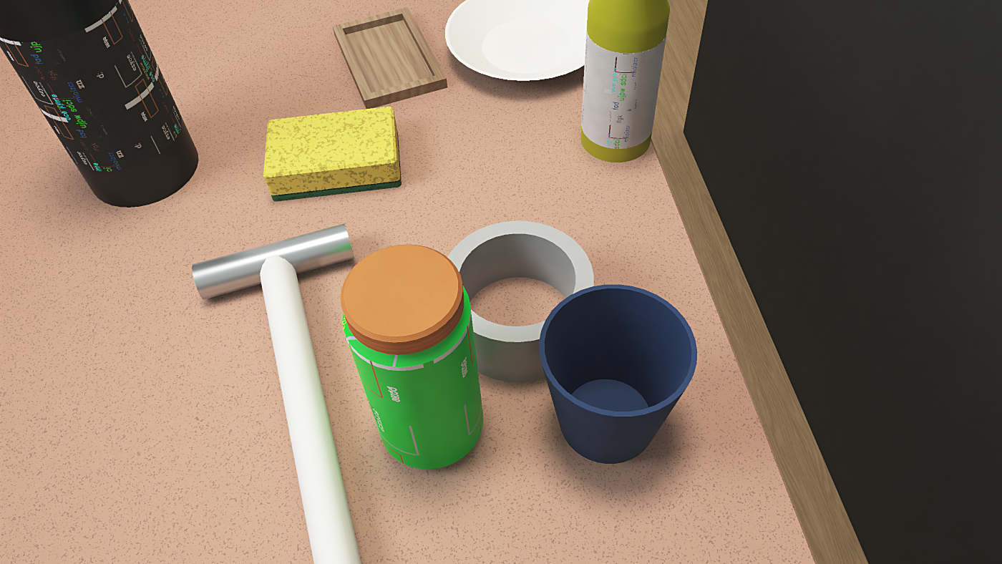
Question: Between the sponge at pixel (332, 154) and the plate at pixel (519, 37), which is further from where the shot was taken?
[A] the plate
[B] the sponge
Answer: A

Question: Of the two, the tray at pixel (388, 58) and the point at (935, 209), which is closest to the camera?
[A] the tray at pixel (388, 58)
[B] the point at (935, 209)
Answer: A

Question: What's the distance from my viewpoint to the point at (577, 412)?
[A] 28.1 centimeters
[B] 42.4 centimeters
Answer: B

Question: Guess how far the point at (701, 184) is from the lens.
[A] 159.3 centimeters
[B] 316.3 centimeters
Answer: A

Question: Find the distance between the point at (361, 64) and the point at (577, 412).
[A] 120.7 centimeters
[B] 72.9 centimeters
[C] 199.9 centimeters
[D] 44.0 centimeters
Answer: D

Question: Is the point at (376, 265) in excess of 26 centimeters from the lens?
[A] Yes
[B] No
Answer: A

